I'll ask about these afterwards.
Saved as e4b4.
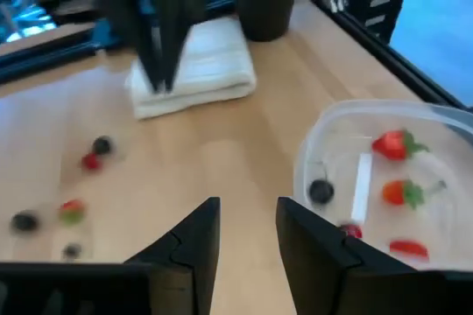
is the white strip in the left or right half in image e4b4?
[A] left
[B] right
[B] right
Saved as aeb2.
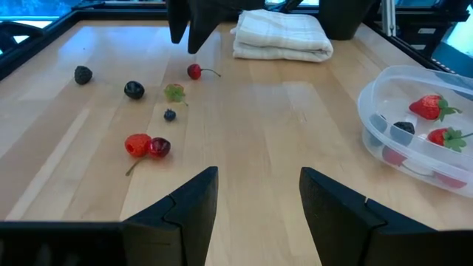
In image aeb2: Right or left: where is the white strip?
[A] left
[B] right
[A] left
